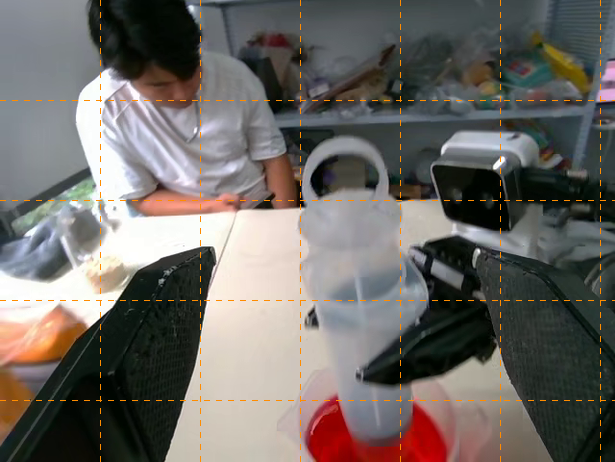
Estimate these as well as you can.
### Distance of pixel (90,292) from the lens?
around 50.5 centimeters

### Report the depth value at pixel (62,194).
around 107.1 centimeters

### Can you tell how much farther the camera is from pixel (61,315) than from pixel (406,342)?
around 19.2 centimeters

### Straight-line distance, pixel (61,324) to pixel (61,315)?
around 0.9 centimeters

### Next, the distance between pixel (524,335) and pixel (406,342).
around 8.3 centimeters

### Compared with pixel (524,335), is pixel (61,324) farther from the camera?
yes

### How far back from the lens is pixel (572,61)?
around 138.9 centimeters

